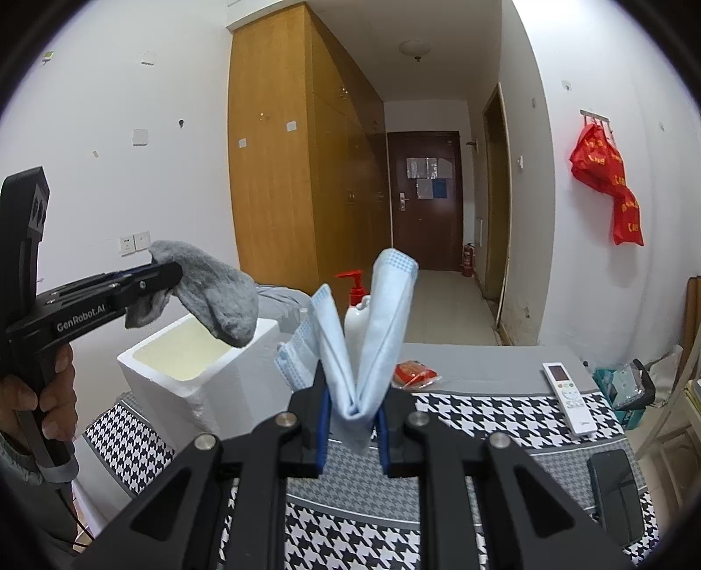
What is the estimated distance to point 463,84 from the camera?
2.295 metres

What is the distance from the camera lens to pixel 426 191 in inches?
138.17

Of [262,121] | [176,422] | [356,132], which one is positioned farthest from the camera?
[356,132]

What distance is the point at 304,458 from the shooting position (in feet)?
0.209

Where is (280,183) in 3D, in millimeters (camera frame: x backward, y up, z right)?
(-1435, 675, -415)

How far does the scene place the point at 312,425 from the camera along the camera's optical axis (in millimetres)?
75

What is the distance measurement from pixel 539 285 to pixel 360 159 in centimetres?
187.5

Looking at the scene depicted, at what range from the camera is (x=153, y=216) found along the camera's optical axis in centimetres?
102.2

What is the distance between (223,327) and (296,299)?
136.2 centimetres

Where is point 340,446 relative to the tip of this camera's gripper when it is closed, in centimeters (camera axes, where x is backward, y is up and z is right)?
(-20.3, -16.8, -1.6)

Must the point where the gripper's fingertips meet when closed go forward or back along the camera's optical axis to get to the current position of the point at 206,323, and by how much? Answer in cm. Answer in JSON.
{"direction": "forward", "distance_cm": 6.2}

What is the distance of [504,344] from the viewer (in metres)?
1.769

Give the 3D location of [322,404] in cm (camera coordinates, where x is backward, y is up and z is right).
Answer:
(-8.5, -3.5, -0.9)

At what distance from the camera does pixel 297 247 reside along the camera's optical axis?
155.2cm

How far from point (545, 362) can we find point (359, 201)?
2130 mm

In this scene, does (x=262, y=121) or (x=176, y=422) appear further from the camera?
(x=262, y=121)

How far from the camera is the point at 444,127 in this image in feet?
10.093

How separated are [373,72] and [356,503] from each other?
3.399m

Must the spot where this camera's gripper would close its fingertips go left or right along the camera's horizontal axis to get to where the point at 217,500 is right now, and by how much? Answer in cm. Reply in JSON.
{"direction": "left", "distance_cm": 3.6}

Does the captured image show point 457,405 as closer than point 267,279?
Yes

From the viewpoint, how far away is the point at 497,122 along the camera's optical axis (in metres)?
1.902

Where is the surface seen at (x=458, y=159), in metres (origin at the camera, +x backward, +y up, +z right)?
(-3.190, 1.947, 1.500)

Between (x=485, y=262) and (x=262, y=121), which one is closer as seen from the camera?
(x=262, y=121)

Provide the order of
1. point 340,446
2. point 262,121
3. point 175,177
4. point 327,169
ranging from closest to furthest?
1. point 340,446
2. point 175,177
3. point 262,121
4. point 327,169

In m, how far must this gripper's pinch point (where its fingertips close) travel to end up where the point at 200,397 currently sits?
0.178

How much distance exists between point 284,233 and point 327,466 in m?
1.434

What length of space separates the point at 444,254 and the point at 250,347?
12.542 feet
